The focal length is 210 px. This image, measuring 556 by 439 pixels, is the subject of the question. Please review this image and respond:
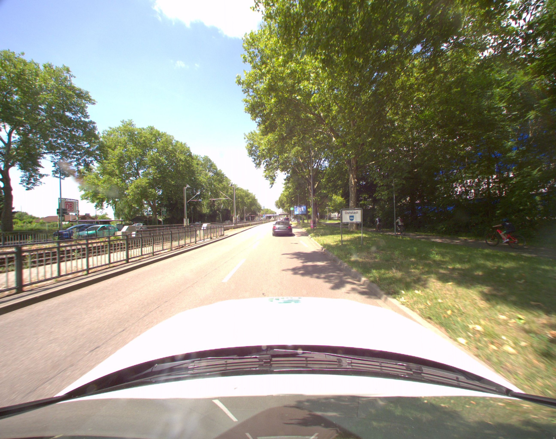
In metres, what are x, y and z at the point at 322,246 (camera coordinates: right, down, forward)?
(2.08, 1.40, 10.53)

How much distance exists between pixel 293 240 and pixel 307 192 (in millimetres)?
34347

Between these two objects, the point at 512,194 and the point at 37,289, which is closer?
the point at 37,289

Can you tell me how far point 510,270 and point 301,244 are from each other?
908 centimetres

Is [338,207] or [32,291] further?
[338,207]

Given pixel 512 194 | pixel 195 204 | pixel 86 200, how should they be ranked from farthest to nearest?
pixel 195 204 → pixel 86 200 → pixel 512 194

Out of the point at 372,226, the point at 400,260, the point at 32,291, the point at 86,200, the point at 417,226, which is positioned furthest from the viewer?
the point at 86,200

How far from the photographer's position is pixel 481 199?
1755 cm

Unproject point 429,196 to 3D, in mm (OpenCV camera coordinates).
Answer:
(14521, -2095, 20449)

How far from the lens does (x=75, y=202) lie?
35.6m

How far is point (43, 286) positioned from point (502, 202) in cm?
2184

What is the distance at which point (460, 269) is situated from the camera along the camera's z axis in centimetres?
481

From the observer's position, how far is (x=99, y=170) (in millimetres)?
37647

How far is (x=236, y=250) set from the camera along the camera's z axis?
34.8ft

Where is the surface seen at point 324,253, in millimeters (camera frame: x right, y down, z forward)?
(1869, 1548, 9221)

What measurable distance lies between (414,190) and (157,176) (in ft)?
141

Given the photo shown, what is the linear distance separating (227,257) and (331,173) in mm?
21705

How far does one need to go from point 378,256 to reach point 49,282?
28.1ft

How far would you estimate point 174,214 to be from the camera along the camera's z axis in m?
51.3

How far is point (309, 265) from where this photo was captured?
6.98 meters

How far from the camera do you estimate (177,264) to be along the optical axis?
7.35 m

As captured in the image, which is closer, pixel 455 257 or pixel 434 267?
pixel 434 267

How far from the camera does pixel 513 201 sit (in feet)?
43.0
